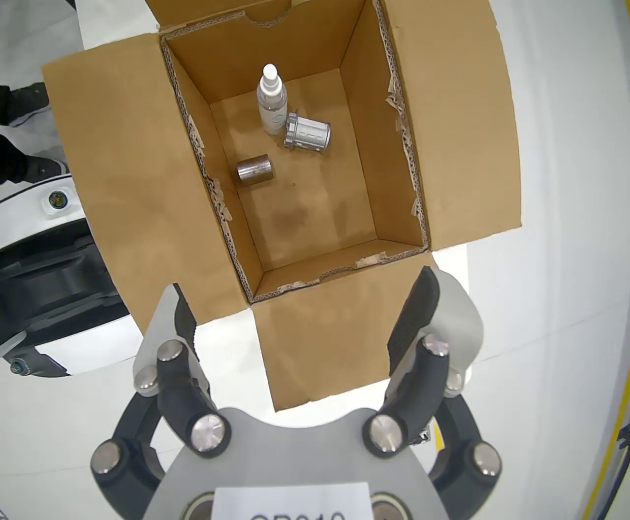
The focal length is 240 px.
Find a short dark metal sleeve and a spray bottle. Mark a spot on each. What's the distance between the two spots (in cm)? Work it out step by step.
Short dark metal sleeve: pixel (255, 171), depth ~ 36.3 cm
Spray bottle: pixel (271, 105), depth ~ 28.8 cm
Gap in the image plane ~ 6.7 cm
Depth gap = 36.3 - 28.8 = 7.5 cm
Total distance = sqrt(gap in the image plane**2 + depth gap**2) = sqrt(6.7**2 + 7.5**2) = 10.1 cm
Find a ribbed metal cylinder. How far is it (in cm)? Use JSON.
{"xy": [307, 134], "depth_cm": 34.9}
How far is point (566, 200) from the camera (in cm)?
111.1
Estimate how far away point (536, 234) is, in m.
1.136
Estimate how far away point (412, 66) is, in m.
0.240
